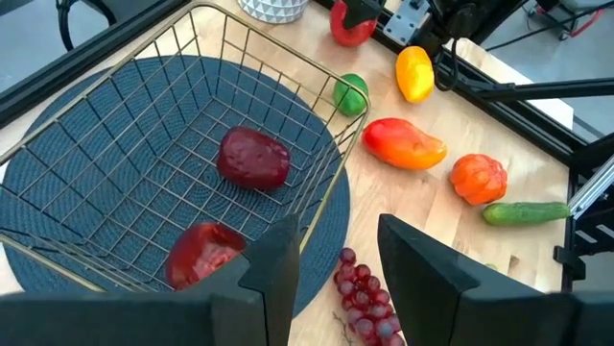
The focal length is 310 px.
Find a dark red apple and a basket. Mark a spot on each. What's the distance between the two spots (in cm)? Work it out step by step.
Dark red apple: pixel (209, 244), depth ≈ 26.3 cm
Basket: pixel (127, 176), depth ≈ 35.0 cm
Offset in the image plane ≈ 13.5 cm
Depth offset = 35.0 − 26.3 = 8.7 cm
Straight-line distance = √(offset in the image plane² + depth offset²) = √(13.5² + 8.7²) = 16.1 cm
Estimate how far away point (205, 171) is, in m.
0.379
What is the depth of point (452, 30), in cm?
51.3
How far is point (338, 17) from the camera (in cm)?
50.2
